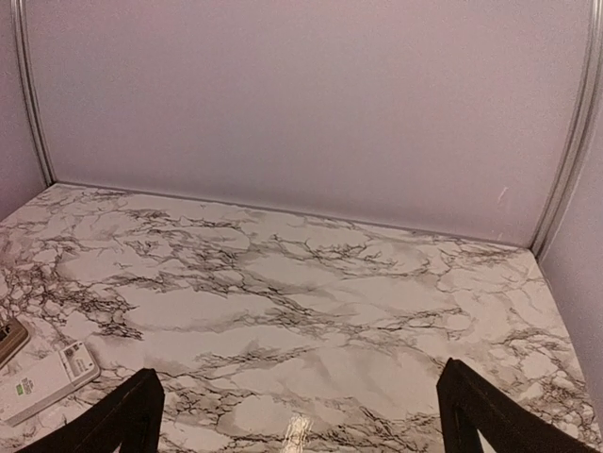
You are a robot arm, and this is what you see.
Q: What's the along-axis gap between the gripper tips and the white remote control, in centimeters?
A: 7.3
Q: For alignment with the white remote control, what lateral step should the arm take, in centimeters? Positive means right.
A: -28.6
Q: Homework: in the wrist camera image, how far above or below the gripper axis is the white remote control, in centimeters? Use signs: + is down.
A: +18.2
